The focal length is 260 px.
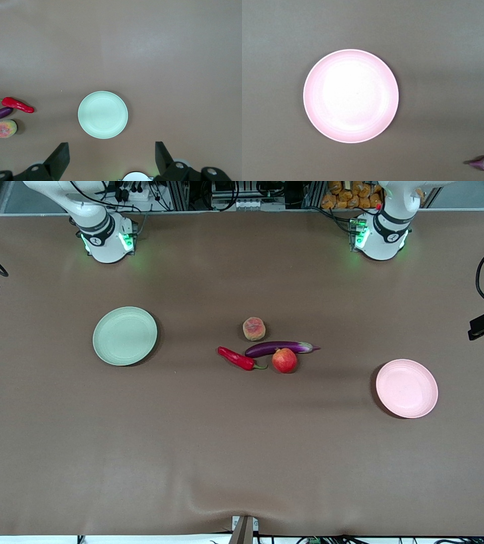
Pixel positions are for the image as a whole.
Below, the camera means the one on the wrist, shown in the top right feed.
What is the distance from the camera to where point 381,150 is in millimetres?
582

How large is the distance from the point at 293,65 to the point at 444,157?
397mm

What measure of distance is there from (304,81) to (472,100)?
368 millimetres

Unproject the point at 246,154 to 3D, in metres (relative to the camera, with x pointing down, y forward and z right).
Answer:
(0.149, 0.579, -0.272)

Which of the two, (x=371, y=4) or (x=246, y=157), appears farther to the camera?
(x=246, y=157)

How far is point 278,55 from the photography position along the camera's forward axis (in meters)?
0.550

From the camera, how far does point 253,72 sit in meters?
0.554

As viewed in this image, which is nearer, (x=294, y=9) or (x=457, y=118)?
(x=294, y=9)

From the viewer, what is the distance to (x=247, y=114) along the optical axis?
566mm

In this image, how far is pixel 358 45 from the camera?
550mm

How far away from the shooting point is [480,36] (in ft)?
1.810

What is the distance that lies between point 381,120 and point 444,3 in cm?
27.0

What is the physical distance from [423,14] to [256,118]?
423mm

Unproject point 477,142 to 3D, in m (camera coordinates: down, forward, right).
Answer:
(0.119, 0.583, 0.260)

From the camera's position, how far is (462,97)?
568 mm

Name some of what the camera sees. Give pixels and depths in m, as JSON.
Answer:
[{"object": "pink plate", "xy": [351, 95], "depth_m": 0.560}]

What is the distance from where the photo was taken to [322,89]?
556 millimetres
